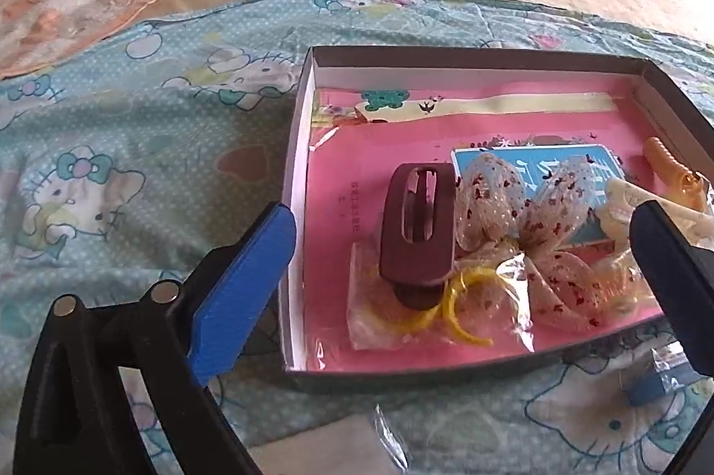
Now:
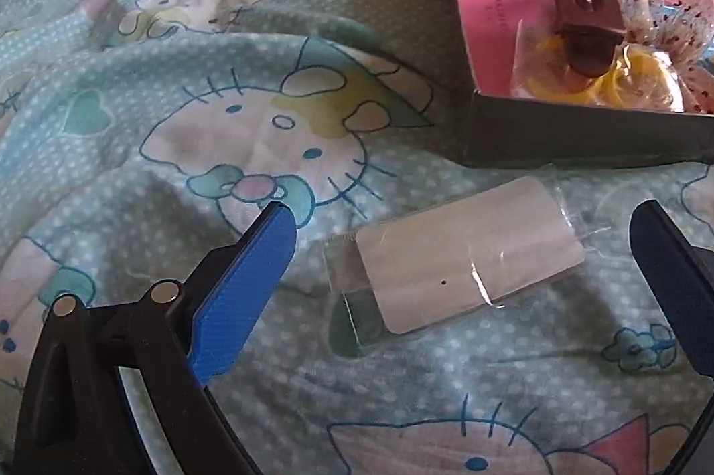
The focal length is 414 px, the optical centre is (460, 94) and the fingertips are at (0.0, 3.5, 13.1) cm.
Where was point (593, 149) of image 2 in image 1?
[426, 382]
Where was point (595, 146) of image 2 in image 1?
[428, 381]
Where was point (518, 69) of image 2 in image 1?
[353, 299]
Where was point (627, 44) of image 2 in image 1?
[468, 258]
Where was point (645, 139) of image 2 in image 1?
[476, 374]
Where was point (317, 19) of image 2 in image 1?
[173, 239]
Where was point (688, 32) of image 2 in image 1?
[555, 215]
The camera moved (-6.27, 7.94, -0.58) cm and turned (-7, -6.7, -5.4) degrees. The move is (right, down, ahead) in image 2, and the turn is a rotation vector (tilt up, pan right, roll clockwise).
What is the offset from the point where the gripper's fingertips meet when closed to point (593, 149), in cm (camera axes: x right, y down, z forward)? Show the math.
Same point in image 1: (426, 382)
Lens distortion: too large to triangulate
Depth ≈ 15.9 cm
Right of the camera ≈ 5.4 cm
Down from the camera ≈ 2.2 cm
From the fingertips = (right, down, depth) - fingertips = (5.4, 2.2, 15.9) - (0.0, 3.5, 13.1) = (5.4, -1.3, 2.8) cm
Between the fingers? no
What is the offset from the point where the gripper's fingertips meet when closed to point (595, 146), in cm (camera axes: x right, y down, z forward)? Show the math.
Same point in image 1: (428, 381)
Lens distortion: too large to triangulate
Depth ≈ 15.8 cm
Right of the camera ≈ 5.4 cm
Down from the camera ≈ 2.1 cm
From the fingertips = (right, down, depth) - fingertips = (5.4, 2.1, 15.8) - (0.0, 3.5, 13.1) = (5.4, -1.4, 2.7) cm
Between the fingers? no
